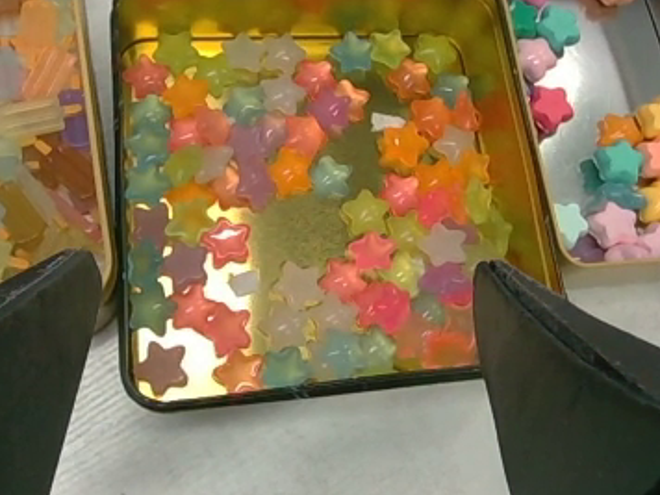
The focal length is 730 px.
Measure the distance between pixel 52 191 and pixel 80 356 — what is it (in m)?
0.173

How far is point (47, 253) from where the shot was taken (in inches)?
11.42

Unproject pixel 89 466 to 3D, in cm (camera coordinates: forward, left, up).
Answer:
(28.9, 9.4, -8.6)

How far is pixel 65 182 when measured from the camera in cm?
29.9

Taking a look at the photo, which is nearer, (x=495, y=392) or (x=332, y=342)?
(x=495, y=392)

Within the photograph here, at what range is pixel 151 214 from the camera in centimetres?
30.3

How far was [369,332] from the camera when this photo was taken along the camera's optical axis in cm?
31.5

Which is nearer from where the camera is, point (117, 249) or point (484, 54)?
point (117, 249)

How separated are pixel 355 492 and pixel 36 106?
0.211 m

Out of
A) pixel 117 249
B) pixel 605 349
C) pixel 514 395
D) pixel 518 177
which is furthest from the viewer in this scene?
pixel 518 177

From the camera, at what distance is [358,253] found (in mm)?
321

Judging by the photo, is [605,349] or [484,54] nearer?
[605,349]

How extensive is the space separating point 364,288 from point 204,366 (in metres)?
0.075

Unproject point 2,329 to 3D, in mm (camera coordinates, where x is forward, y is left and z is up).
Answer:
(106, 48, -12)

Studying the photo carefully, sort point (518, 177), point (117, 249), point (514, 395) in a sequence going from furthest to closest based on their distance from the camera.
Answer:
point (518, 177) → point (117, 249) → point (514, 395)

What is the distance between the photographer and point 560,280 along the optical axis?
11.76 inches

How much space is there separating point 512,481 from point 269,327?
0.190 m

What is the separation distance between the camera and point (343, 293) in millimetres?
317

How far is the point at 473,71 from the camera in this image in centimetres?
35.1

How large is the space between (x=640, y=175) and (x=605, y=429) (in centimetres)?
30.4

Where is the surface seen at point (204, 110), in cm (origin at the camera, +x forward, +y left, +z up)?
(32.3, 5.6, 6.2)

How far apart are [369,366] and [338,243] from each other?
0.055 meters

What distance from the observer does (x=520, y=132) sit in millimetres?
316
